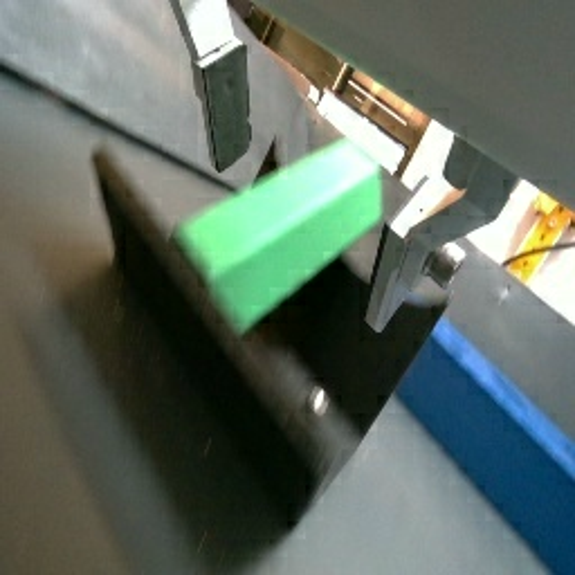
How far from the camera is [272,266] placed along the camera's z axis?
13.4 cm

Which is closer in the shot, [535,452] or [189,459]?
[189,459]

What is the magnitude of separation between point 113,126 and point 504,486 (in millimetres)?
373

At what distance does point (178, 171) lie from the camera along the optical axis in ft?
1.135

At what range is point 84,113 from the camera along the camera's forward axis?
277 millimetres

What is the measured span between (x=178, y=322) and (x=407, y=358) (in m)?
0.109

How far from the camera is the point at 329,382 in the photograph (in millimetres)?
187

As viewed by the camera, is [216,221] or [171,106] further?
[171,106]

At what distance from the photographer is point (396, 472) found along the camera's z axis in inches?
7.69

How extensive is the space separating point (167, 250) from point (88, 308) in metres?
0.042

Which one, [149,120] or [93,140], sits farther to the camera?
[149,120]

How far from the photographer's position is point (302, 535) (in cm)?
11.9

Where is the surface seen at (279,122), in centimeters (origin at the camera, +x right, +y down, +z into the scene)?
(-0.2, -20.5, 58.0)

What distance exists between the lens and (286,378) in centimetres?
17.4

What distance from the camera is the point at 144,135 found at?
1.052 feet

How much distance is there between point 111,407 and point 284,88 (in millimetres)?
583

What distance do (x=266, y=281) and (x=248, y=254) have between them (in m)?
0.012

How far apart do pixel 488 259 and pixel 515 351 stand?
112 mm

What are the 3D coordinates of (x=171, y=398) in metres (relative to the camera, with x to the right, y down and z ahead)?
(-0.039, 0.030, 0.125)

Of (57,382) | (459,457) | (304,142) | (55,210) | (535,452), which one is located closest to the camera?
(57,382)

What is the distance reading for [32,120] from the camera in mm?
213

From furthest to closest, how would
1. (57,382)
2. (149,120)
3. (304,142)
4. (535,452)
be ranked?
(304,142)
(149,120)
(535,452)
(57,382)

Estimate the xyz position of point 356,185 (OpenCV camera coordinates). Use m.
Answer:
(0.034, -0.035, 0.161)
